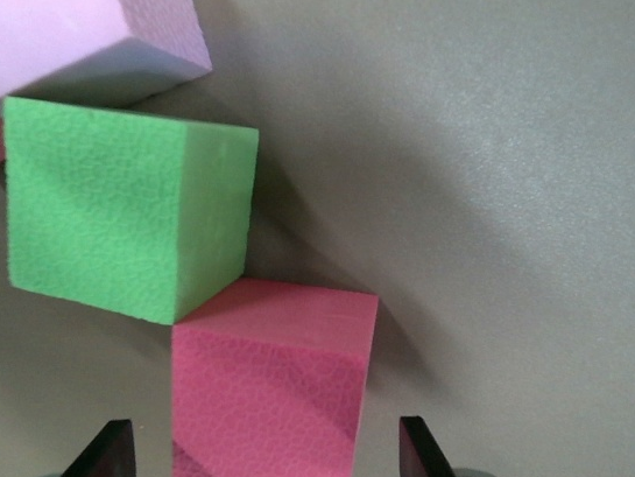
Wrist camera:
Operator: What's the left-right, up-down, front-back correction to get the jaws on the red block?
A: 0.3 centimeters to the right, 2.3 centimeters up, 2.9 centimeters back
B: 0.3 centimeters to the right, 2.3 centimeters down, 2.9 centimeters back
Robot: A
